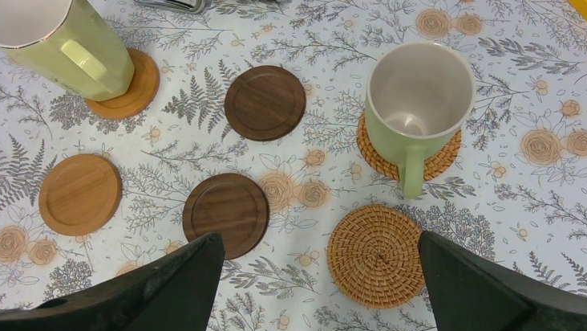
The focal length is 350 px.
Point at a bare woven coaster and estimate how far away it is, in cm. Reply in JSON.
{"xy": [372, 255], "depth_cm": 33.5}
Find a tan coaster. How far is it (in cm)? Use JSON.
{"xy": [127, 104], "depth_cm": 39.0}
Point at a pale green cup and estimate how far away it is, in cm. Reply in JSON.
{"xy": [422, 79], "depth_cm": 30.0}
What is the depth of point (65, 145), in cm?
39.1
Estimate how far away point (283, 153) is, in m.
0.37
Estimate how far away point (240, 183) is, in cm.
36.0
